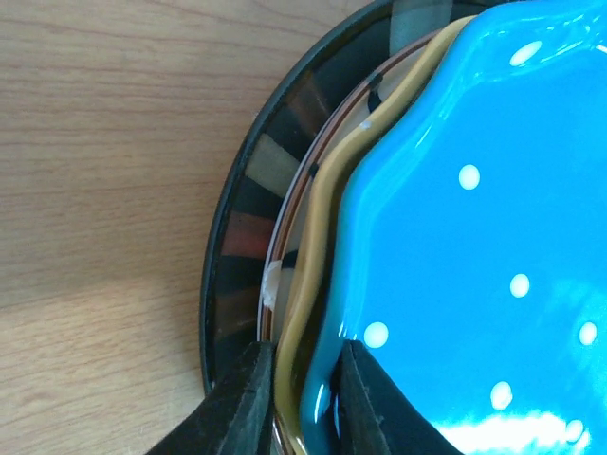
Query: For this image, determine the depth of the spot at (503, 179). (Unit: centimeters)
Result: 11 cm
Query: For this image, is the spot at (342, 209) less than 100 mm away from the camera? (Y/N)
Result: Y
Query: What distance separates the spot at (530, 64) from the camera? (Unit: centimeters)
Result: 11 cm
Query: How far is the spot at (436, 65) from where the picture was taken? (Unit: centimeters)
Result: 9 cm
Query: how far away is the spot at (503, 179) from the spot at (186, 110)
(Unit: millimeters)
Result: 97 mm
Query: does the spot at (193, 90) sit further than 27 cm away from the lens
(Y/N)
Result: N
